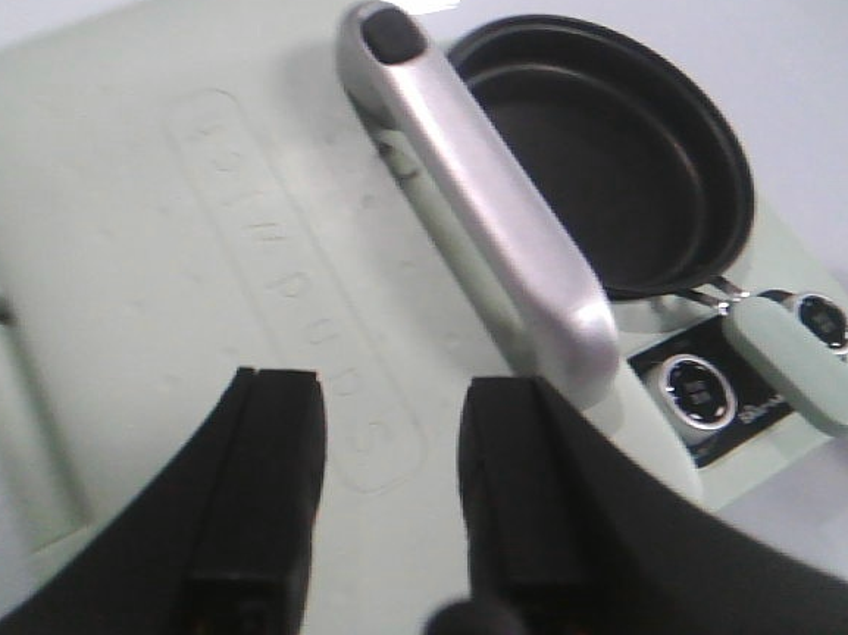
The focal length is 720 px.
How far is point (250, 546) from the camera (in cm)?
7.6
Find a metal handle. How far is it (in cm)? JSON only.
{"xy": [396, 74], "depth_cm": 22.2}
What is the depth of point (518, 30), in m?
0.382
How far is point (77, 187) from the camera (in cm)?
24.6
